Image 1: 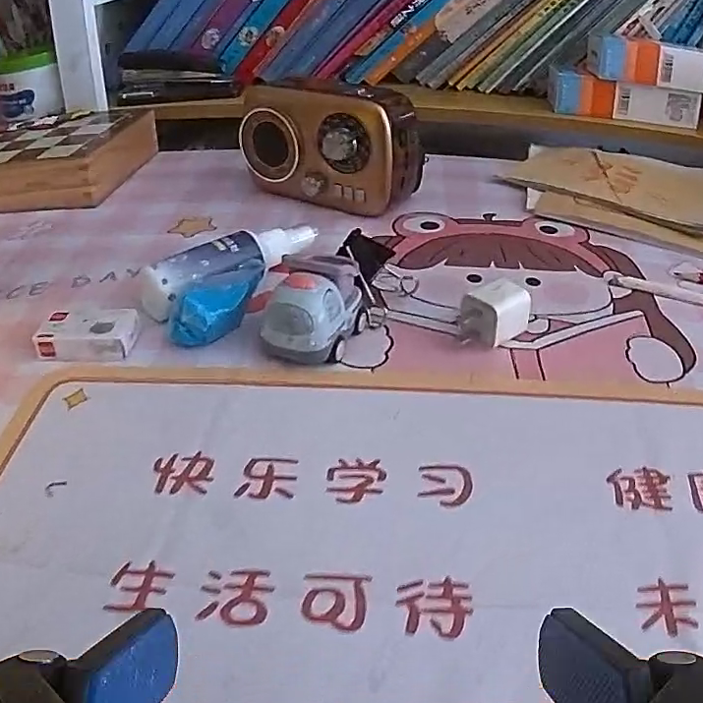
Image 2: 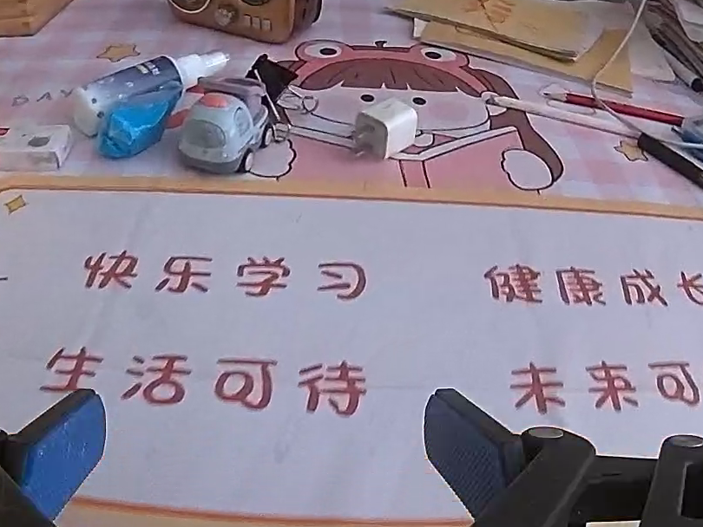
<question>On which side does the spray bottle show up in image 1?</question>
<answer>left</answer>
